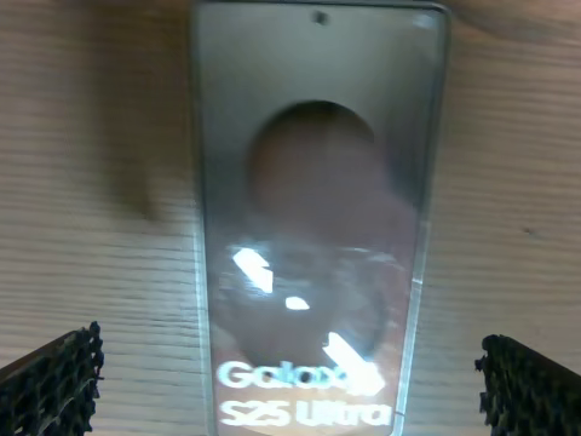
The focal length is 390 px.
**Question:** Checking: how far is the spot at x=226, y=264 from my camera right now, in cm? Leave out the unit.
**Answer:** 14.6

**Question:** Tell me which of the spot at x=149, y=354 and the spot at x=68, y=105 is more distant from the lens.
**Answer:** spot at x=149, y=354

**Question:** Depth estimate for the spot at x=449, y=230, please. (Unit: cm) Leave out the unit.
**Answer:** 14.7

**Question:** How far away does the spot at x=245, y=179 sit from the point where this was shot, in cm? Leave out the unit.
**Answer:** 13.8

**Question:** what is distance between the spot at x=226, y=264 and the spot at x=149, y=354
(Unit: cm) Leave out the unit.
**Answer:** 5.0

